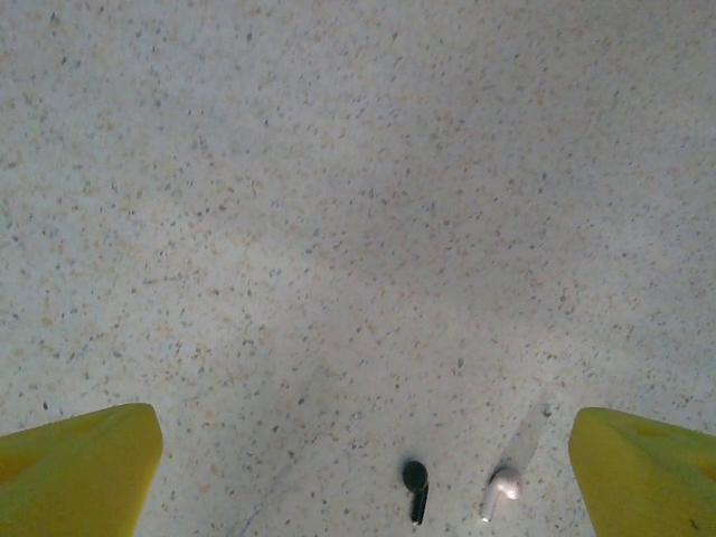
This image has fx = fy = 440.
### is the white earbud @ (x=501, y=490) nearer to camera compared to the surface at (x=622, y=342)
yes

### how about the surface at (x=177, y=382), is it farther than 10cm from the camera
yes

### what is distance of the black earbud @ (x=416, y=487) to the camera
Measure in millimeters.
Around 232mm.

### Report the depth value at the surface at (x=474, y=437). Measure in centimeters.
Maybe 25.1cm.

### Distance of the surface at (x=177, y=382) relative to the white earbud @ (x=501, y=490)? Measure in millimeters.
The distance is about 187mm.

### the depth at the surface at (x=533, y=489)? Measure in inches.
Around 10.0in.

